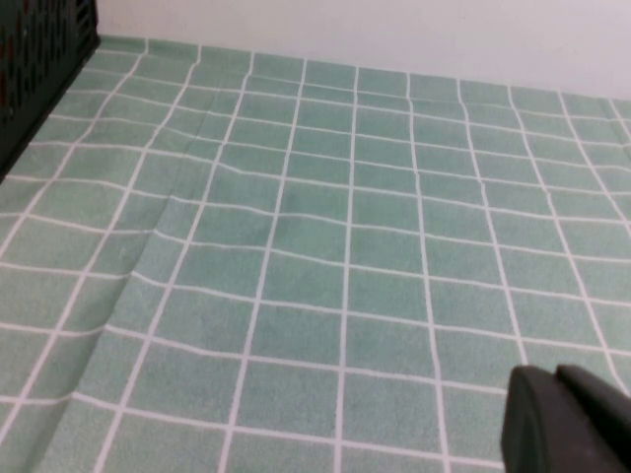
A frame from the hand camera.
Input: Estimate, in the real 3D scene, the distance from the holder at (39, 59) to the surface at (383, 56). (Unit: m)
Output: 0.27 m.
Input: If you measured straight from the surface at (509, 173) to the surface at (46, 49) with a ruler, what would you get (m)?
Output: 0.34 m.
Input: camera to the holder at (39, 59) distance pls
(Unit: m)
Output: 0.41 m.
Input: Distance from the surface at (477, 192) to the surface at (527, 133) (m)?
Output: 0.10 m.
Input: Which sits closer to the camera, the surface at (509, 173) or the surface at (22, 263), in this frame?
Output: The surface at (22, 263).
